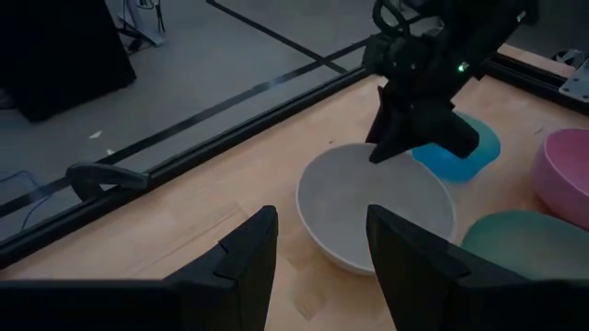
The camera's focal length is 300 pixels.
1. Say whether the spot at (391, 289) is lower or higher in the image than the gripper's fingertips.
lower
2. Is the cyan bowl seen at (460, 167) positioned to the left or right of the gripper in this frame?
right
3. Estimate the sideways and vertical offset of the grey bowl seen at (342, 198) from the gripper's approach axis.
right 48 mm and down 112 mm
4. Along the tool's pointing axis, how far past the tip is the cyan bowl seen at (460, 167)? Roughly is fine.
305 mm
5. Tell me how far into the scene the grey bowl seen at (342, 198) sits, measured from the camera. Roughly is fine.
386 mm
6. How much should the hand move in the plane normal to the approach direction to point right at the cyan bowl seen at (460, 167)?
right 224 mm and down 89 mm
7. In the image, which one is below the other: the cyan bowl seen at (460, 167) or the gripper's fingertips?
the gripper's fingertips
